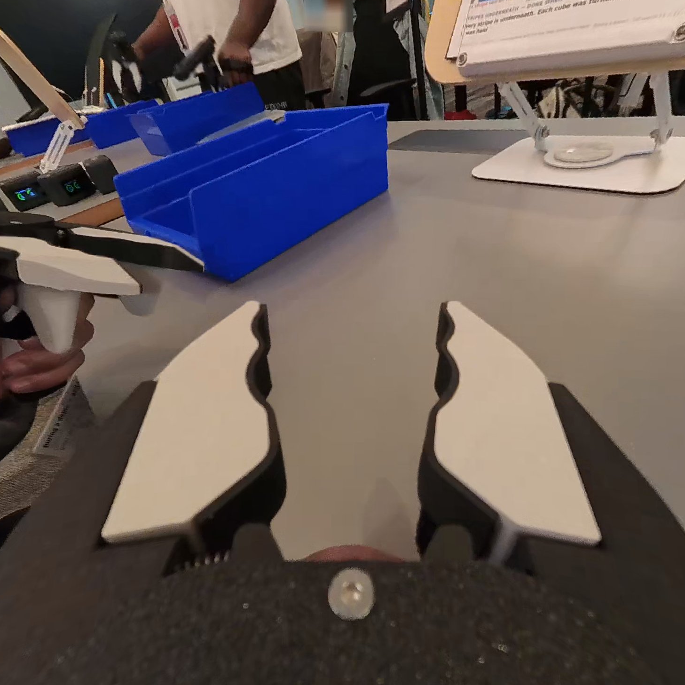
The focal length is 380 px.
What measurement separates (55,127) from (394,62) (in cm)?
141.7

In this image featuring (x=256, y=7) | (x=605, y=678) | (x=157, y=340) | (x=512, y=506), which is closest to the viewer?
(x=605, y=678)

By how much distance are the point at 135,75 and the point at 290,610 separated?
1.90 m

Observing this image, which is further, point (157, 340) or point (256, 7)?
point (256, 7)

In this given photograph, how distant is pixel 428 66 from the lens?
1.434 feet

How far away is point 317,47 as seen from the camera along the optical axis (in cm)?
243.6

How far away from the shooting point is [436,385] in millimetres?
116

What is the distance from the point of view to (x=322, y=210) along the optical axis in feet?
1.48

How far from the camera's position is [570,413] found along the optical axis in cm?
8.1

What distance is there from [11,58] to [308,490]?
131.3 cm

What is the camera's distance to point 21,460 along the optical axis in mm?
1354

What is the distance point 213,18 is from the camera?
1137mm

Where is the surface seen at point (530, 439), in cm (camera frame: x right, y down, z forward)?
(3.8, 1.9, 7.5)

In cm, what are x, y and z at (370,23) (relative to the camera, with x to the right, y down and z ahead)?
(12.4, -134.8, 155.0)

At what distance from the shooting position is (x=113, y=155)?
1228 millimetres

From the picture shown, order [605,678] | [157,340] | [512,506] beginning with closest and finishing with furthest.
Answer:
[605,678] → [512,506] → [157,340]

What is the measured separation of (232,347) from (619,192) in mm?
440

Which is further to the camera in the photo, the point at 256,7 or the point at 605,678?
the point at 256,7

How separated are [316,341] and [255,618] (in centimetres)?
25.4

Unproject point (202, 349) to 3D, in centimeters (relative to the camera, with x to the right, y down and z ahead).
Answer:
(-3.7, 0.1, 10.2)

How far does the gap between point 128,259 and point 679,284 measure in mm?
384

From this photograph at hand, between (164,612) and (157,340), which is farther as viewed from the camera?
(157,340)

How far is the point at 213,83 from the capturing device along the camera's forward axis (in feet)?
3.90
